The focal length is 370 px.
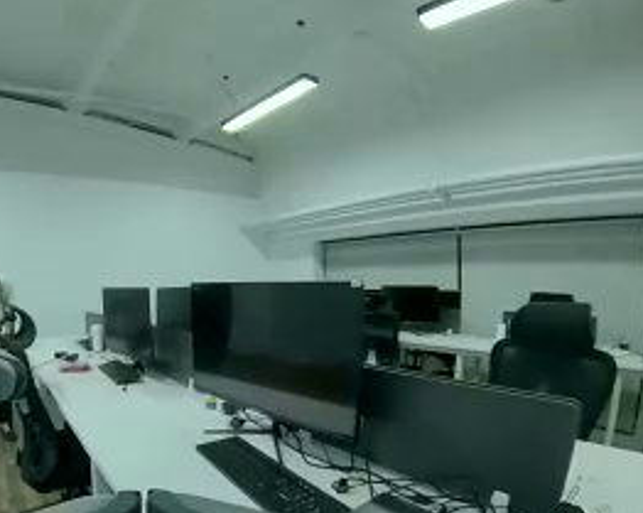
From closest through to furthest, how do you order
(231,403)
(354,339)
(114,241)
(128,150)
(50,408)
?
1. (354,339)
2. (231,403)
3. (50,408)
4. (114,241)
5. (128,150)

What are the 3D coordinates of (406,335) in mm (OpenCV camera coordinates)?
(864, 758, 3931)

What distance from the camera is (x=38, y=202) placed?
10.118ft

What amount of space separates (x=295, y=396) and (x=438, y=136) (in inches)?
138.38

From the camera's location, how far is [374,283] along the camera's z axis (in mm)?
4769

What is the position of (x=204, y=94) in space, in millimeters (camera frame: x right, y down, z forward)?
(-1209, -1920, 4112)

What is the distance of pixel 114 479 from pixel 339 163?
4.326m

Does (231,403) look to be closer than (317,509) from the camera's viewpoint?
No

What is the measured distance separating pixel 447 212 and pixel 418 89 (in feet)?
4.067

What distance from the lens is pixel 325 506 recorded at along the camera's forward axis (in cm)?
67.3

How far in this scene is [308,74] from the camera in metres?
3.082

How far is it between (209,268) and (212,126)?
1810 mm

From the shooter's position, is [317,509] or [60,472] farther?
[60,472]

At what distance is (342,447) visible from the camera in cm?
99.6

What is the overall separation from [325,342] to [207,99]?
13.597 ft

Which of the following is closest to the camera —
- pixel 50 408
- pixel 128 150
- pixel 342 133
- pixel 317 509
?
pixel 317 509

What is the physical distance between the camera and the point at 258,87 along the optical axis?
4116 mm

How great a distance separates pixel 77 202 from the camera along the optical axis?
3433mm

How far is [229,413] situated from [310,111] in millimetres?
4314

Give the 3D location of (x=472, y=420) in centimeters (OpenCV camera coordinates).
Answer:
(32.9, 31.7, 77.2)

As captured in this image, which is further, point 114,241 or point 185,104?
point 185,104

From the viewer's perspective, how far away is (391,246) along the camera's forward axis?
15.323ft

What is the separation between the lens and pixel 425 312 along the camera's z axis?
4.009 meters
